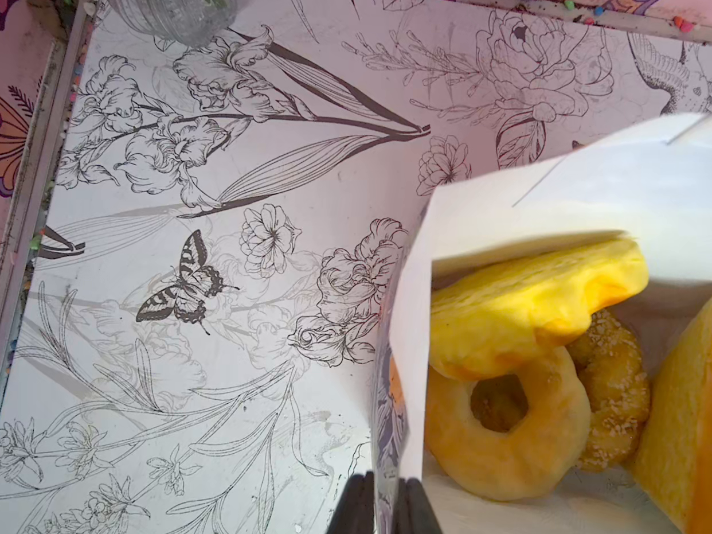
Tell me if the layered sandwich at pixel (710,417) is further right than the fingers.
yes
What's the camera depth reading for the layered sandwich at pixel (710,417)?
roughly 0.185 metres
